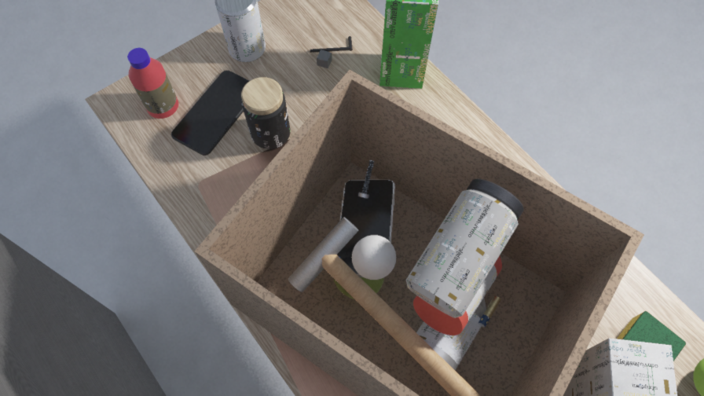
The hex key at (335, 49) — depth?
About 1033mm.
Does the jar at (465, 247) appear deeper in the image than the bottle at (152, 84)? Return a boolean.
False
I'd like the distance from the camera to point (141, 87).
About 898mm.
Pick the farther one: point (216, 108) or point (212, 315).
Point (212, 315).
